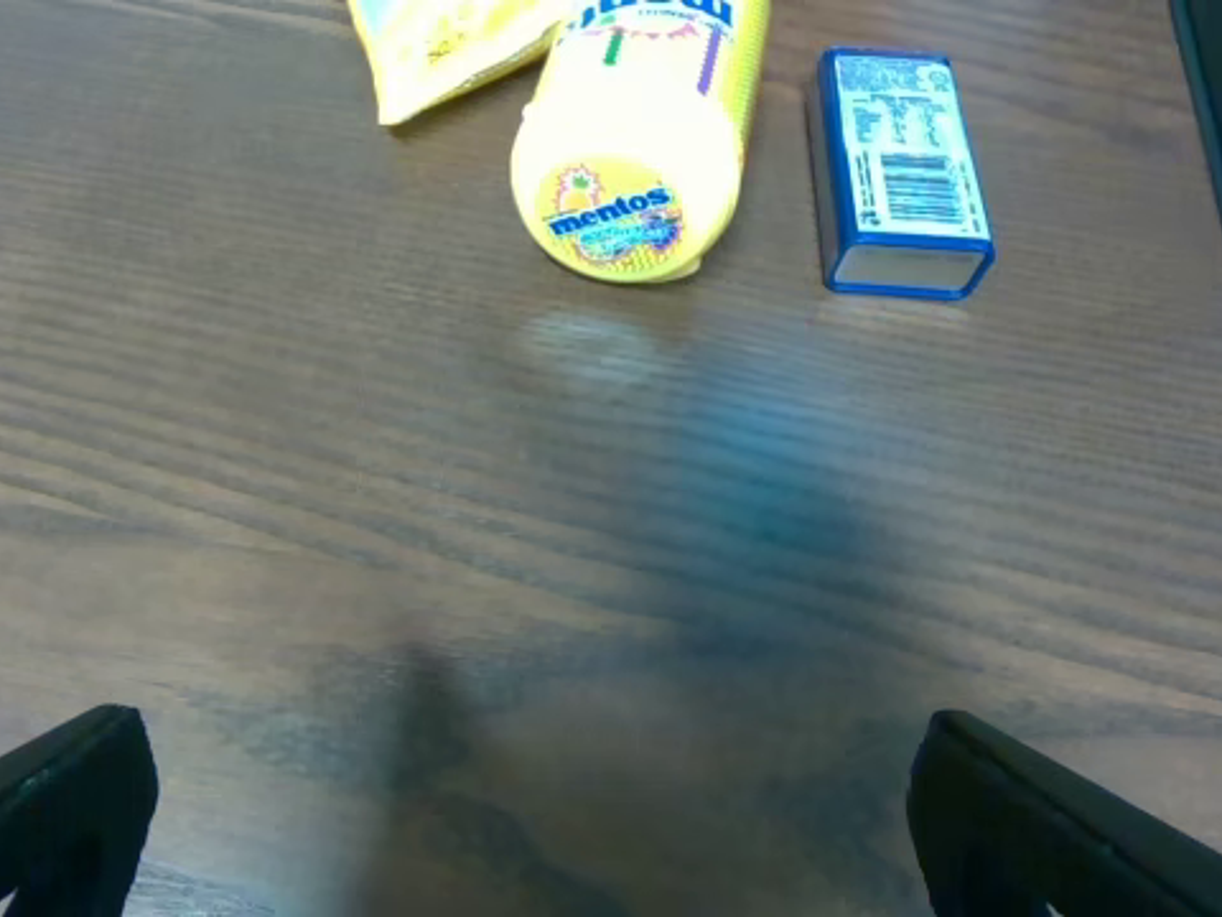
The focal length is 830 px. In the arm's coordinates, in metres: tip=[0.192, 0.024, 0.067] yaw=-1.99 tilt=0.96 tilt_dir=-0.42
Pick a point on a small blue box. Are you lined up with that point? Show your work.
Small blue box: at (907, 233)
Going straight down, the gripper lands at: (515, 823)
Offset right in the image ≈ 0.098 m
Offset up in the image ≈ 0.137 m
Image right, in the arm's axes = (cos(yaw), sin(yaw)) = (cos(-1.99), sin(-1.99)) = (-0.407, -0.913)
Image up, in the arm's axes = (-sin(yaw), cos(yaw)) = (0.913, -0.407)
Move = offset right · image right + offset up · image up = 0.098 · (-0.407, -0.913) + 0.137 · (0.913, -0.407) = (0.085, -0.145) m
Goal = tip + move = (0.192, 0.024) + (0.085, -0.145) = (0.277, -0.121) m
Length of the move = √(0.085² + (-0.145)²) = 0.168 m
Lined up (within 0.02 m)? 0.168 ≥ 0.02, so no
